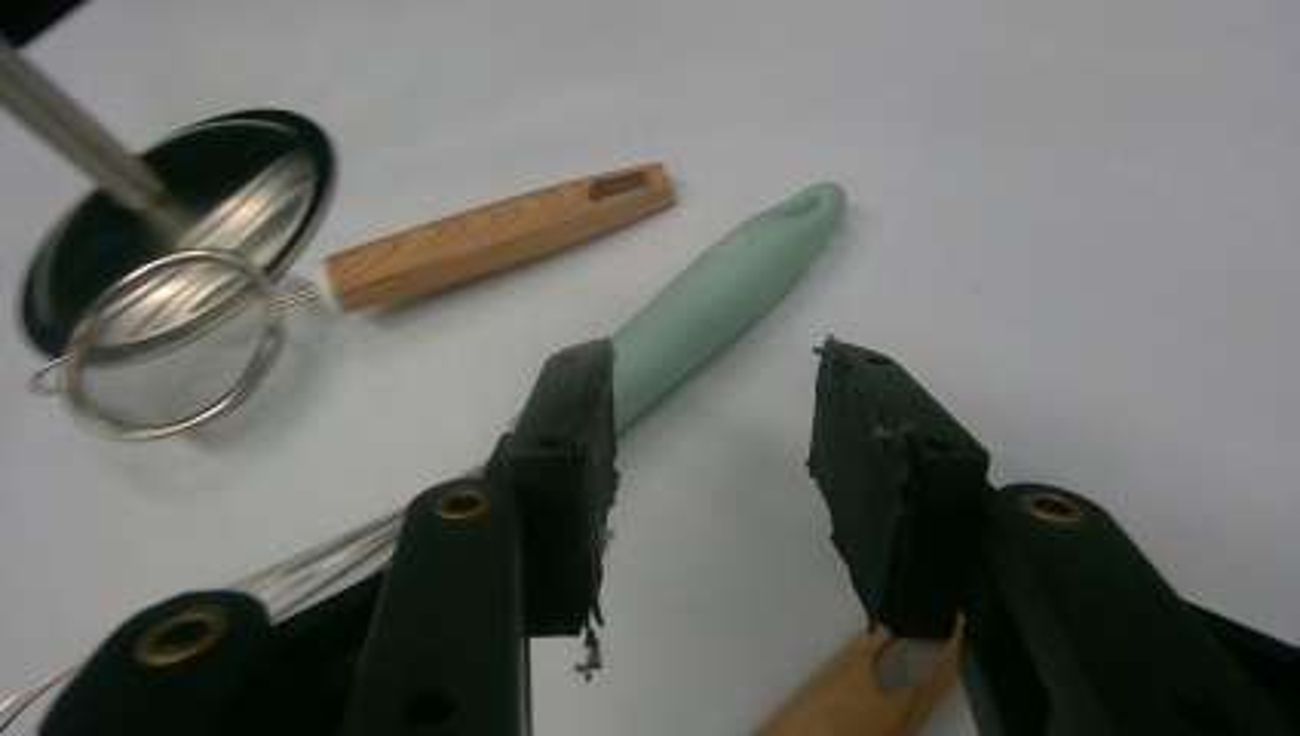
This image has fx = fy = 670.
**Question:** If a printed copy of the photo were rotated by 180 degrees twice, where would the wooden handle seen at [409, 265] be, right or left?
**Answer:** Left.

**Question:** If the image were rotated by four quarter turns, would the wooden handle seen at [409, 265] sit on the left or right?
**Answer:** Left.

